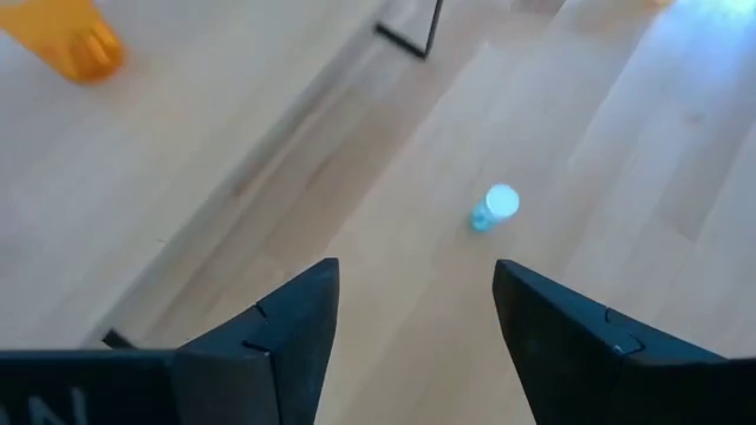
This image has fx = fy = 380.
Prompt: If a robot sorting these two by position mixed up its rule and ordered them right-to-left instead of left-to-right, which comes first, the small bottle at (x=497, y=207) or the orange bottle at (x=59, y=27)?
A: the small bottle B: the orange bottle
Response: A

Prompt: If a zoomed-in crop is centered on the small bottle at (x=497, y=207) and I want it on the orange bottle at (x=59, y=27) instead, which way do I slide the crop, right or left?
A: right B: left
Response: B

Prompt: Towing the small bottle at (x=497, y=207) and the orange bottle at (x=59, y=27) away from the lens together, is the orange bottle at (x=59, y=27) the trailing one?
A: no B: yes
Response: B

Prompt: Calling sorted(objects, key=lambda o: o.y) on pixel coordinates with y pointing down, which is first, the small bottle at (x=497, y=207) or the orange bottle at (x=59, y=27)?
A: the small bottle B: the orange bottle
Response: B

